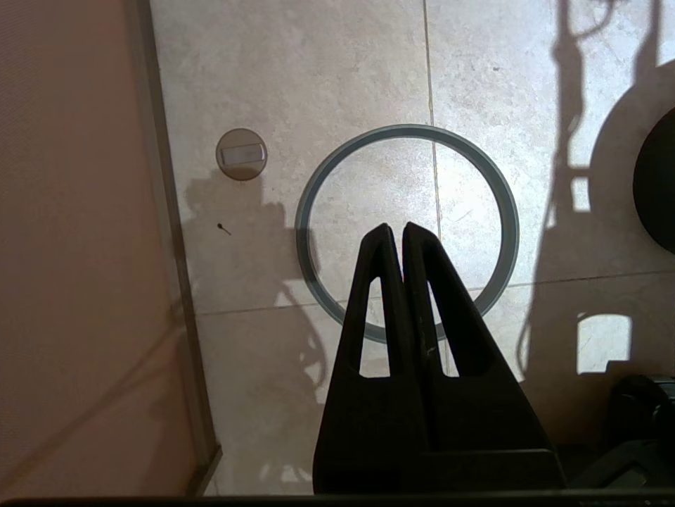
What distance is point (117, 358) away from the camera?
39.6 cm

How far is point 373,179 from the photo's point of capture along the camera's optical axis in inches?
21.29

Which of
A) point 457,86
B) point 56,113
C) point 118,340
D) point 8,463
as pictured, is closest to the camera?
point 8,463

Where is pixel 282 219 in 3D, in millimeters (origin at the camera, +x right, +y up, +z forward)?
(-66, 39, 549)

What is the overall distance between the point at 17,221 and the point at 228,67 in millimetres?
306

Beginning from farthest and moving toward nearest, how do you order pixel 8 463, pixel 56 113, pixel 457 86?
1. pixel 457 86
2. pixel 56 113
3. pixel 8 463

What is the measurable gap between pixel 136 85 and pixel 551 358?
567 mm

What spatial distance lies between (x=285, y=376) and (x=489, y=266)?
284mm

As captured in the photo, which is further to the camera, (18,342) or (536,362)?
(536,362)

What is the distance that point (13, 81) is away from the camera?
30.7cm

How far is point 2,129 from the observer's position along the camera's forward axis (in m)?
0.29

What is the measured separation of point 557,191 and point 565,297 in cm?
13.0

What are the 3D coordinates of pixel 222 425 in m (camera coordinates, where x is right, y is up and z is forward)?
(-0.146, -0.219, 0.588)

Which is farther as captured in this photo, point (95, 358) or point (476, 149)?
point (476, 149)

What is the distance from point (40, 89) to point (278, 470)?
0.49 m

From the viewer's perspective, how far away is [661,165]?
48.3 centimetres

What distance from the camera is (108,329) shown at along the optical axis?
1.267 feet

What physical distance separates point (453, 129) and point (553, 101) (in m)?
0.12

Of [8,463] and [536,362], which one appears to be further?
[536,362]

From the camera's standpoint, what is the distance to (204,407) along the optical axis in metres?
0.57

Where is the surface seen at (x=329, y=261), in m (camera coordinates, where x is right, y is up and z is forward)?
(-0.010, -0.010, 0.556)

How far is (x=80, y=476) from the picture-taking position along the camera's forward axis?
1.094ft

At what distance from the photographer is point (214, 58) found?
0.52 meters
